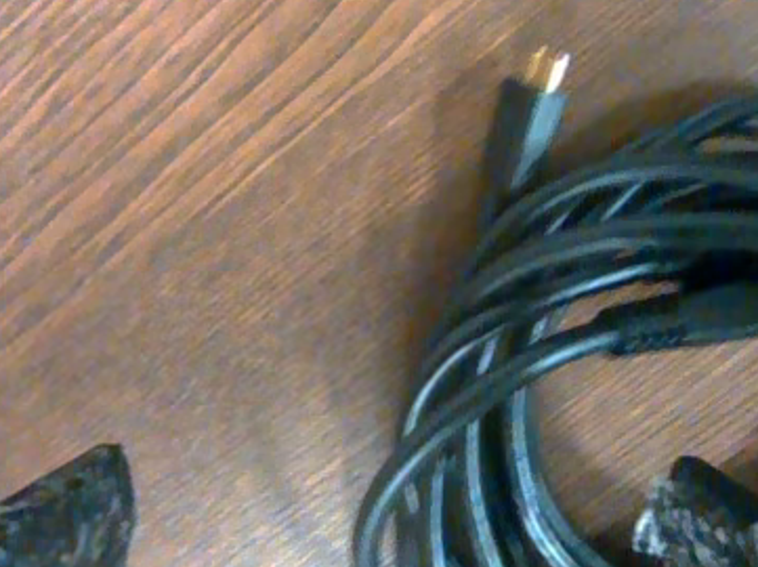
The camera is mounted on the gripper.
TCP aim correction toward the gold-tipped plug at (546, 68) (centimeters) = right by 2.7, then up by 4.5
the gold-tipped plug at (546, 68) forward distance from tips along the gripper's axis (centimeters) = 6.6
